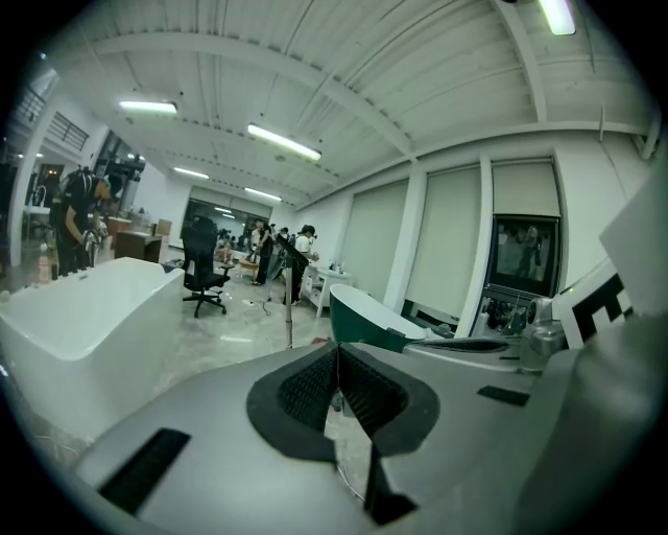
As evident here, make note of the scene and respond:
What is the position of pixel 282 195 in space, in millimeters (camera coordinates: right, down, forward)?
(-1774, -2221, 4763)

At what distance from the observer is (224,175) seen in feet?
12.549

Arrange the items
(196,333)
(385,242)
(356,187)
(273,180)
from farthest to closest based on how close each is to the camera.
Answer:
(273,180), (356,187), (385,242), (196,333)

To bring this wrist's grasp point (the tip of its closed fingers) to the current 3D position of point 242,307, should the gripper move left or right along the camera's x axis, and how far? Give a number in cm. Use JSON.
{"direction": "left", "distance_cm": 138.9}

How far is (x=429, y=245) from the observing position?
1.879m

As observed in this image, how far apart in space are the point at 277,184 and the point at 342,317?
181.52 inches

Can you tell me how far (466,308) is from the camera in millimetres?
1230

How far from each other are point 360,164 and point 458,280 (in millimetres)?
2634

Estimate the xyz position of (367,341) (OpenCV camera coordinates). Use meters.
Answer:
(0.306, 0.758, 1.437)

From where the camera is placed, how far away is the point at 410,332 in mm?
1559

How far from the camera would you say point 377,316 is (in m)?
1.897

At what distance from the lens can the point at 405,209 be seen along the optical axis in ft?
6.781

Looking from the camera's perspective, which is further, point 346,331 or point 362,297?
point 362,297

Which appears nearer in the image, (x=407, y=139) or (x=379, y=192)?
(x=407, y=139)

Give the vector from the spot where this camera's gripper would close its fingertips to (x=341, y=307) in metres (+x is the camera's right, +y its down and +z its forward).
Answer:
(0.048, 0.430, 1.586)

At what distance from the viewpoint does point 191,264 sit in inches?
54.41

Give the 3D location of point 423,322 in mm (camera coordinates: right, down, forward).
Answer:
(1290, 874, 2102)

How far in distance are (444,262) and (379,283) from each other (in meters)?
1.051

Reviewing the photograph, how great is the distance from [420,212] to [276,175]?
12.652 feet

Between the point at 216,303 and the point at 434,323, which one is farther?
the point at 434,323

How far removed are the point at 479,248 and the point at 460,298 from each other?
0.593 meters

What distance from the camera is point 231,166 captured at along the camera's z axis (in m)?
3.545

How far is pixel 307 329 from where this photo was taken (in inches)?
80.13

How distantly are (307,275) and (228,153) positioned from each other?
3.520 meters

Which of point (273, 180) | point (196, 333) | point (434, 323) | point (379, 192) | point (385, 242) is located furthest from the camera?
point (273, 180)

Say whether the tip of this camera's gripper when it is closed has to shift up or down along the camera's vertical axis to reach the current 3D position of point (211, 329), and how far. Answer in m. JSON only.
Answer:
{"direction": "down", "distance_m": 0.641}

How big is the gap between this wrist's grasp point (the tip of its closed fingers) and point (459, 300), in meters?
1.968
